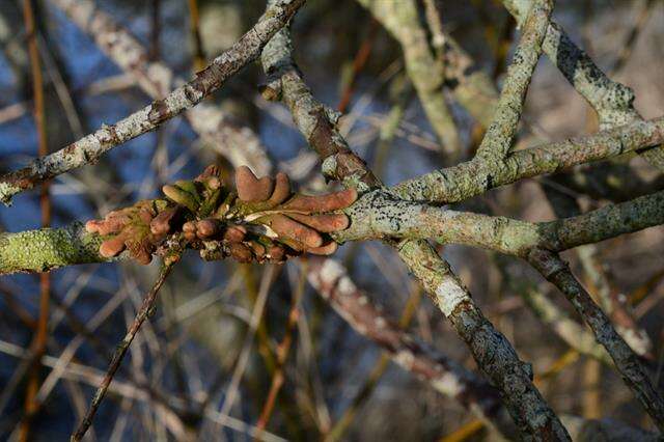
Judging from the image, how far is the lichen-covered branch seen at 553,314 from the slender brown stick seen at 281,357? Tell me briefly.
It comes to 12.2 cm.
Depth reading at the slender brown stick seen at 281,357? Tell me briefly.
About 46.9 cm from the camera.
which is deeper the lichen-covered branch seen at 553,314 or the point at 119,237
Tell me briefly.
The more distant is the lichen-covered branch seen at 553,314.
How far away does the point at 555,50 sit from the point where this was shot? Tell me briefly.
I'd estimate 34.4 cm.
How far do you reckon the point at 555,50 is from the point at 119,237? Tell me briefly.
roughly 16.4 cm
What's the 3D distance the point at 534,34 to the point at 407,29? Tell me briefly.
Best guess: 13.9 cm.
